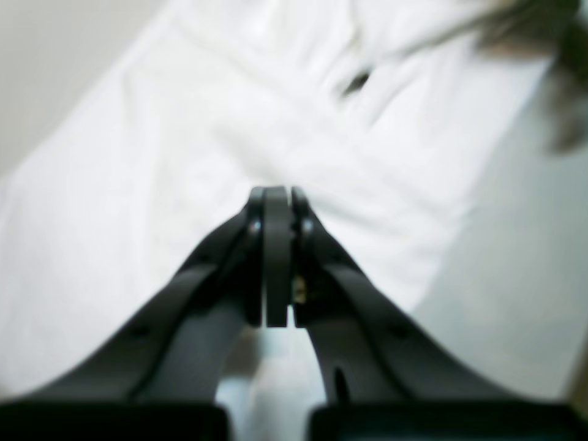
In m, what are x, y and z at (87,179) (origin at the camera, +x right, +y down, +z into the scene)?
(-0.117, -0.023, 0.181)

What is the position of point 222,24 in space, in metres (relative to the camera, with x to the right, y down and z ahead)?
(-0.045, -0.122, 0.205)

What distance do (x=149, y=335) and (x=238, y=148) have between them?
0.148 metres

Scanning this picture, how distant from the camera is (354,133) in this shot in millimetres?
202

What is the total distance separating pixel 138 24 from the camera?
0.203 meters

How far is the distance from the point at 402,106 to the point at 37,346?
245 millimetres

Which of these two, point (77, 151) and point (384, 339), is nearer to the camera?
point (384, 339)

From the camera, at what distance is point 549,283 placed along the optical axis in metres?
0.200

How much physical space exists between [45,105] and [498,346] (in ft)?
0.975

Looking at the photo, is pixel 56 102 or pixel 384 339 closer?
pixel 384 339

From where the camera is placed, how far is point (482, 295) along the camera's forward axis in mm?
196

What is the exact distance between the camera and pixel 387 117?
0.205 metres

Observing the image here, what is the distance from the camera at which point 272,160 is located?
195 millimetres

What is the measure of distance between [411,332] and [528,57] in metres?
0.229

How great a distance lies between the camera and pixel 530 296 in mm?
198

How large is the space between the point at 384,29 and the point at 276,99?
0.079 m

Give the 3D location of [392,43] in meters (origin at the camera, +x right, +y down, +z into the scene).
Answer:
(0.060, -0.108, 0.208)

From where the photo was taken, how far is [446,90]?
0.210 meters

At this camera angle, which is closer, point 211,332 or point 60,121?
point 211,332

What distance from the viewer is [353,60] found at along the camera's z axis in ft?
0.681

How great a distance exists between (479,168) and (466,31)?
8.6 centimetres
